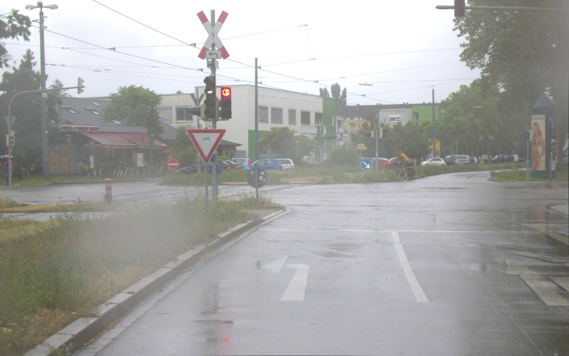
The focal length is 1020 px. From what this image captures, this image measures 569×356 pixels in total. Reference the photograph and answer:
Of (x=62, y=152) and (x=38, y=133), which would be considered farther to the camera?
(x=62, y=152)

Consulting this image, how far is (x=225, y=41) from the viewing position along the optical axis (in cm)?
2605

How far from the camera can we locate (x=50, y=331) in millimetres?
8146

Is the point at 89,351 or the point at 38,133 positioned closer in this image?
the point at 89,351

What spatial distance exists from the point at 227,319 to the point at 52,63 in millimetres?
42823

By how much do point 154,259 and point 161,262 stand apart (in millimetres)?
127

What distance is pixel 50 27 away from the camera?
6092 centimetres

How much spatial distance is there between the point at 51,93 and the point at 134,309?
52703mm

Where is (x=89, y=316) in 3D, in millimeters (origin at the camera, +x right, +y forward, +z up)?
(-1716, 9006, -1248)

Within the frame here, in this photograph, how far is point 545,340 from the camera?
28.6 ft

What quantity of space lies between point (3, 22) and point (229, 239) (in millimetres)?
9475

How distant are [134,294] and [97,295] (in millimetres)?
983

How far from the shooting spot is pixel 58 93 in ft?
230

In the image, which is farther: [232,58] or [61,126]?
[61,126]

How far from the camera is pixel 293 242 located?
835 inches

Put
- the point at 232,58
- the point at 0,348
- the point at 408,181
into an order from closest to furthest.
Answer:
the point at 0,348 → the point at 232,58 → the point at 408,181

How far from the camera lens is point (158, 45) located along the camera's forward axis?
2108cm

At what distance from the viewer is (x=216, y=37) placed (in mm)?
26096

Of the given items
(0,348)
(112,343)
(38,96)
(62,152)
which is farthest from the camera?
(62,152)

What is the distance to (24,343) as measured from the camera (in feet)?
24.0

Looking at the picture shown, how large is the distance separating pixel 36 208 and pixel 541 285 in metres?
19.0

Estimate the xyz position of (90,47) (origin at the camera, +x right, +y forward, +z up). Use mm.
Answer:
(-4884, 25809, 3208)

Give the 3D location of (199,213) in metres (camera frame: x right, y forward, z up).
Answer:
(-1.58, 19.18, -0.73)
